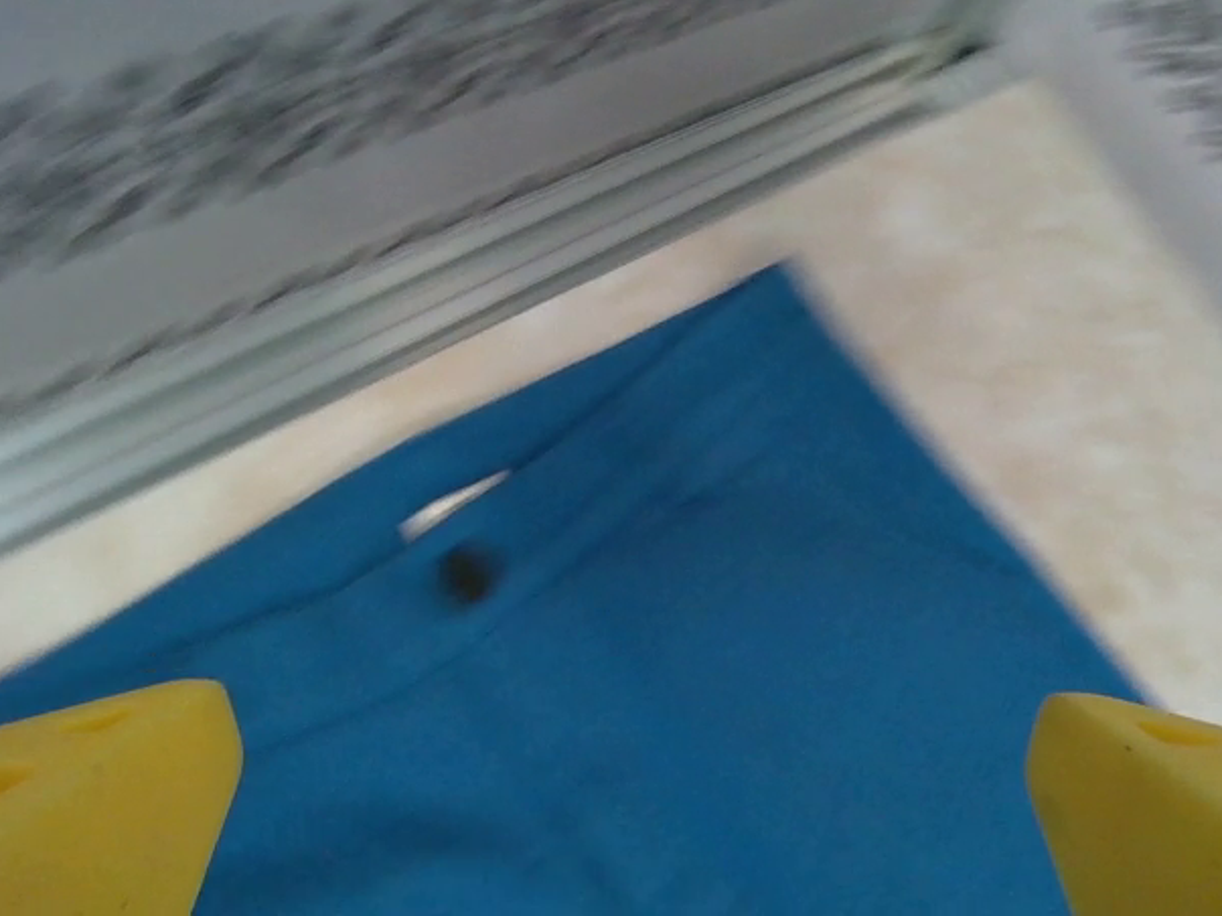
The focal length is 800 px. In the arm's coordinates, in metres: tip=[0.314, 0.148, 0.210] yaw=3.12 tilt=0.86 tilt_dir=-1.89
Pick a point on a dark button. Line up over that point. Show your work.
Dark button: pixel (467, 574)
Spot straight below the gripper: (447, 730)
Error right in the image ≈ 0.003 m
Error up in the image ≈ 0.051 m
Image right, in the arm's axes = (cos(yaw), sin(yaw)) = (cos(3.12), sin(3.12)) = (-1.000, 0.022)
Image up, in the arm's axes = (-sin(yaw), cos(yaw)) = (-0.022, -1.000)
Move = error right × image right + error up × image up = 0.003 × (-1.000, 0.022) + 0.051 × (-0.022, -1.000) = (-0.004, -0.051) m
Goal = tip + move = (0.314, 0.148) + (-0.004, -0.051) = (0.310, 0.097) m
Length of the move = √((-0.004)² + (-0.051)²) = 0.051 m
Lined up before the move (within 0.02 m)? 0.051 ≥ 0.02, so no
